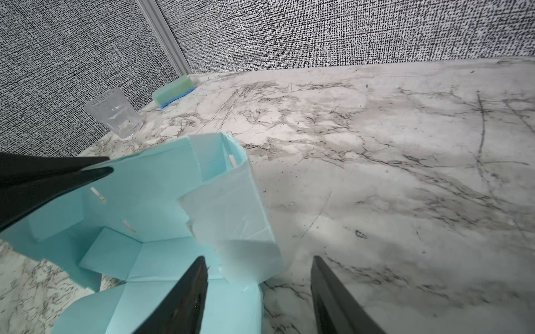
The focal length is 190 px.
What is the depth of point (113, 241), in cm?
18.3
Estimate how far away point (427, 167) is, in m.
0.170
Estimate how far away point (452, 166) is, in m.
0.163
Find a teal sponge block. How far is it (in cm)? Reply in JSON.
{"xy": [177, 88], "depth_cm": 51.5}
